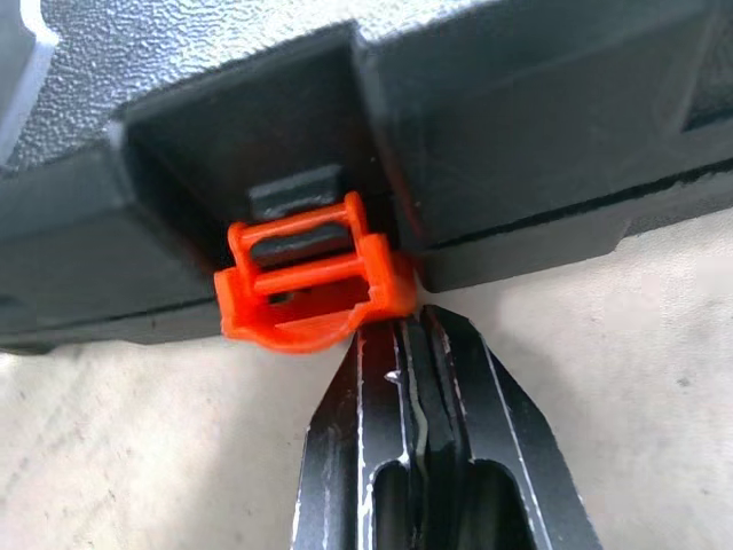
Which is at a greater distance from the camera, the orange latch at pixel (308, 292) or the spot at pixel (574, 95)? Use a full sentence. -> Out of the orange latch at pixel (308, 292) and the spot at pixel (574, 95), the one further from the camera is the orange latch at pixel (308, 292).
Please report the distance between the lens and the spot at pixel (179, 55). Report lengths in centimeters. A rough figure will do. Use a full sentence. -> Along the camera's viewing axis, the spot at pixel (179, 55) is 6 centimeters out.
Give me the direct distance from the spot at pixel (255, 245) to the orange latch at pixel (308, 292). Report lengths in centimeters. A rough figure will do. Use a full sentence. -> As the crow flies, the spot at pixel (255, 245) to the orange latch at pixel (308, 292) is 1 centimeter.
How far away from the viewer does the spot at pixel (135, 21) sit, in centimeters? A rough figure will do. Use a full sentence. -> From the lens, the spot at pixel (135, 21) is about 7 centimeters away.
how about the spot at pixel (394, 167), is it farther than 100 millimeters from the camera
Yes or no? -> no
